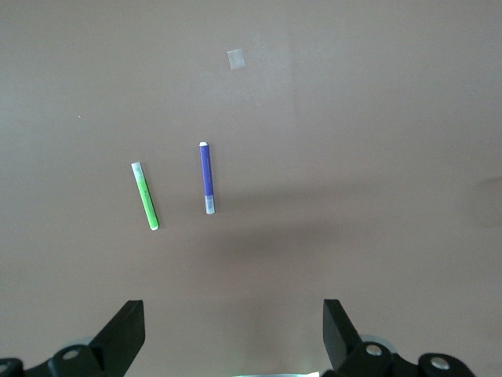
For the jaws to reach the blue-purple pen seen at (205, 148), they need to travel 3 inches to the left, 4 inches up and 15 inches forward.
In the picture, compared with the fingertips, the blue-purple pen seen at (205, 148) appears higher.
